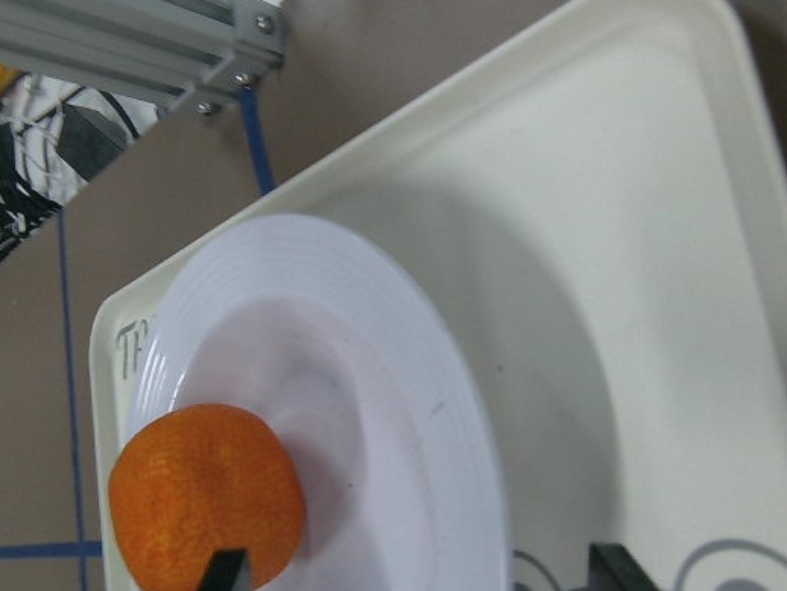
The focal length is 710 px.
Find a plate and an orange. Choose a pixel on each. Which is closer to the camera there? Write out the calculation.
Plate: pixel (290, 321), depth ≈ 27.9 cm
Orange: pixel (202, 480), depth ≈ 24.8 cm
Comparison: 24.8 < 27.9
Closer: orange
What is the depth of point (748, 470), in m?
0.178
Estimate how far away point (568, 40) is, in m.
0.215
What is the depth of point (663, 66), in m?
0.197
